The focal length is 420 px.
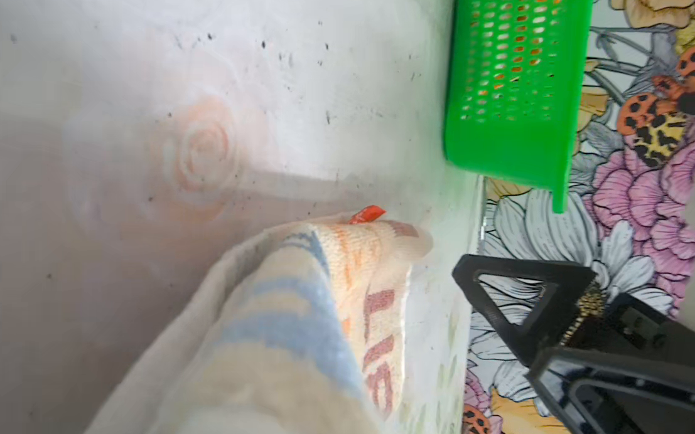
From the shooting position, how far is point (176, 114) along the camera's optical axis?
11.8 cm

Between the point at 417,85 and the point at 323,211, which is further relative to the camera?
the point at 417,85

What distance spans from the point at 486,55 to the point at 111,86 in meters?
0.344

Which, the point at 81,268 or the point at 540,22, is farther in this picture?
the point at 540,22

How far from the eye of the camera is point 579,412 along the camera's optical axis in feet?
0.578

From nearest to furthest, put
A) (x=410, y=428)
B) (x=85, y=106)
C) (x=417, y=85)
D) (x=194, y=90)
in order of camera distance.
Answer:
1. (x=85, y=106)
2. (x=194, y=90)
3. (x=417, y=85)
4. (x=410, y=428)

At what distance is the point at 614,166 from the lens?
66.7 cm

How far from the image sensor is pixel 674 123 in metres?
0.641

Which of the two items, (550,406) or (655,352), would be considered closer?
(550,406)

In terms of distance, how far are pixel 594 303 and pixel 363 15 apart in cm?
21.3

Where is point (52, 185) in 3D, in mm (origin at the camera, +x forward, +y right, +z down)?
(85, -67, -7)

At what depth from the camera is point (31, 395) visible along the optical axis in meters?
0.085

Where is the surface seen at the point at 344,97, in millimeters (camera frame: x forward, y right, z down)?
(217, -4, -56)

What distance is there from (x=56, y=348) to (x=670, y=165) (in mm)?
739

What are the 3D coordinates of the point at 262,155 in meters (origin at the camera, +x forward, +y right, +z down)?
(0.158, -0.033, -0.022)

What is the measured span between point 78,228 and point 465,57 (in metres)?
0.364

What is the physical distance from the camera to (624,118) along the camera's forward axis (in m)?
0.661

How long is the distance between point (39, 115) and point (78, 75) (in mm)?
13

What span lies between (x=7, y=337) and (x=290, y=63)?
0.434 feet

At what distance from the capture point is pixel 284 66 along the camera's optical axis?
0.167 m

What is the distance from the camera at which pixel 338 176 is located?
21.9cm

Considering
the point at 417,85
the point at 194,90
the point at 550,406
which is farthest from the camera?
the point at 417,85

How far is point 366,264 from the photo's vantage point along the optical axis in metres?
0.181
